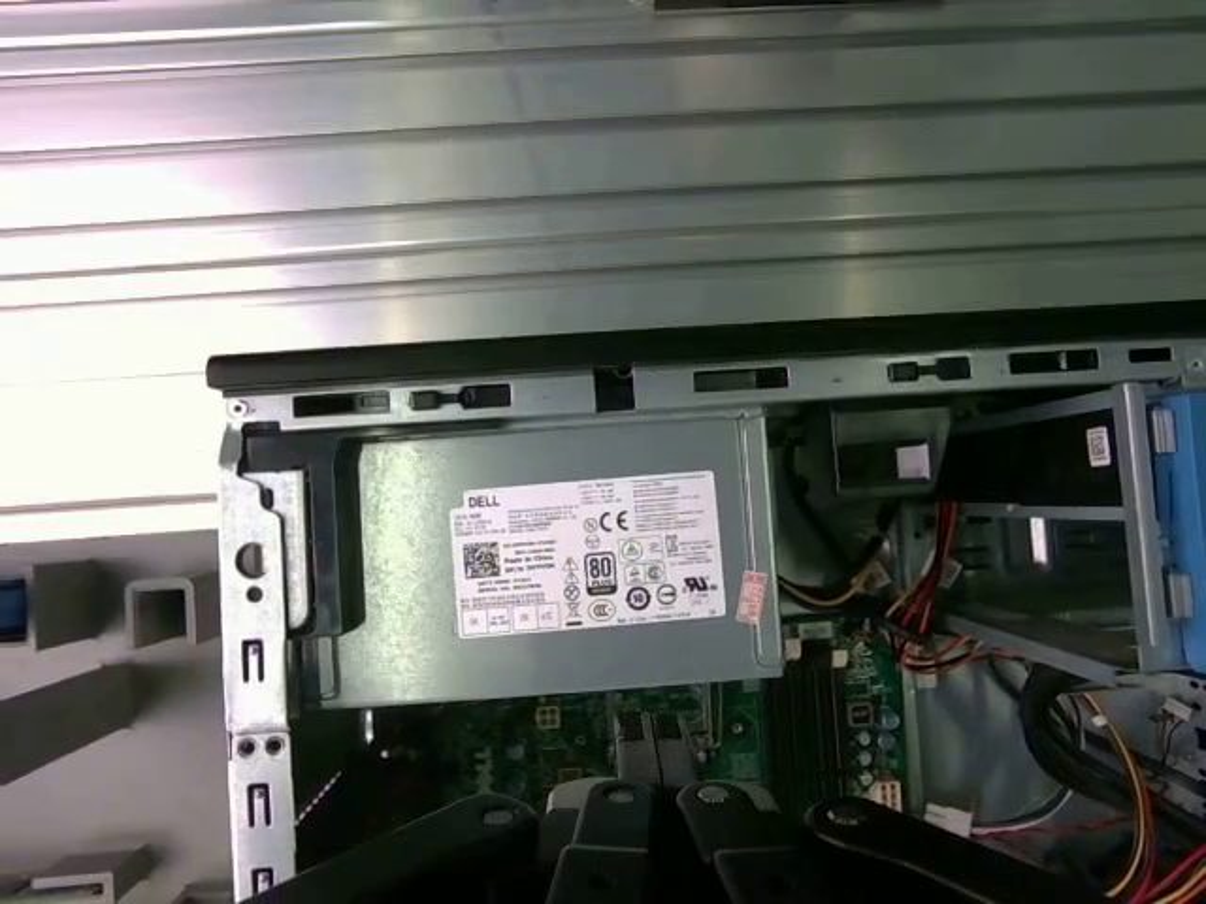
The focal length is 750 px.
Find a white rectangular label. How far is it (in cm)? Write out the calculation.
Position in the image: (592, 554)
Endpoints: (455, 565), (718, 544)
Apparent size = √((718 − 455)² + (565 − 544)²) = 264 px
True size ≈ 7.6 cm
Distance from the camera = focal length × true size ÷ apparent size = 750 × 7.6 ÷ 264 = 21.6 cm
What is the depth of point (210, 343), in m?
0.373
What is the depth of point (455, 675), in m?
0.214
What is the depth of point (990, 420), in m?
0.297
